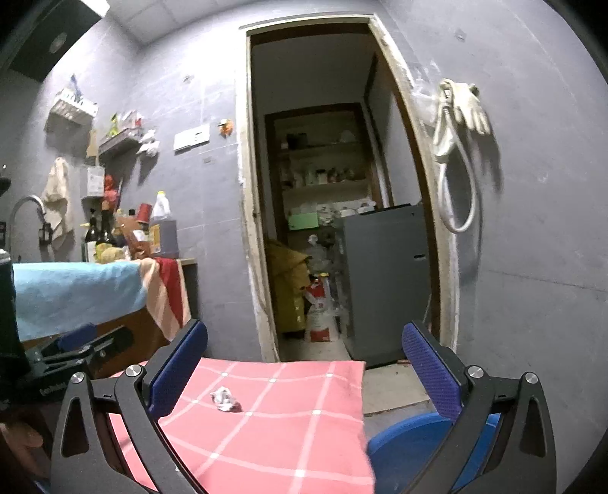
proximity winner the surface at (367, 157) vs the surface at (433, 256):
The surface at (433, 256)
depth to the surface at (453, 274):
0.742 m
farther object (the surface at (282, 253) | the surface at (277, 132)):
The surface at (277, 132)
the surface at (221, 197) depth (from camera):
0.813 m
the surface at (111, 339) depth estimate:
0.122 m
